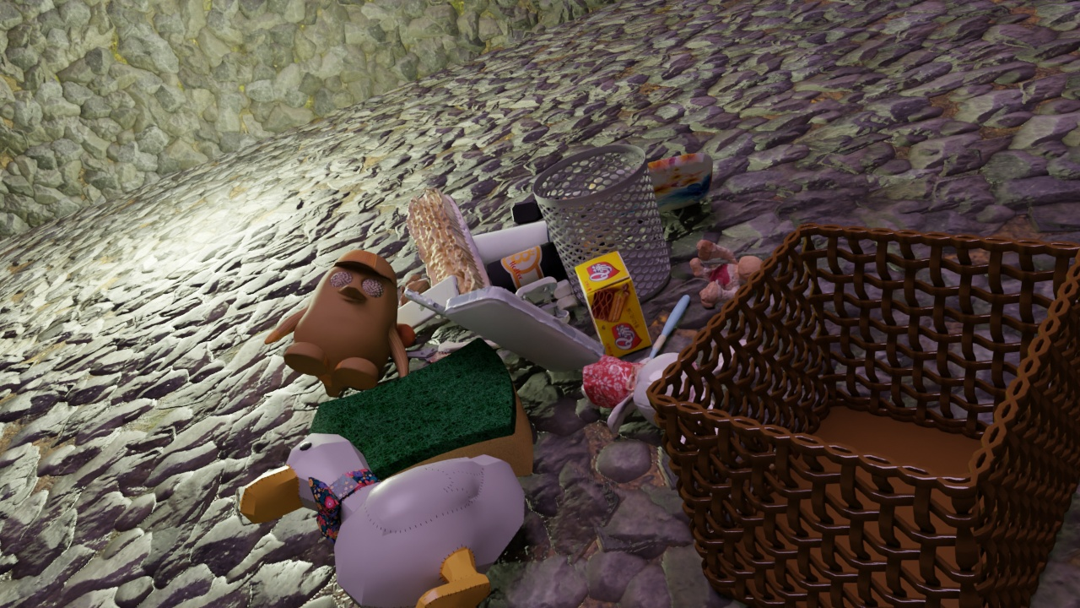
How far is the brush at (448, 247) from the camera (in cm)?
122.3
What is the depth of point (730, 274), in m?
0.952
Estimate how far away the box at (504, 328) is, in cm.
93.8
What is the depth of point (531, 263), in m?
1.160
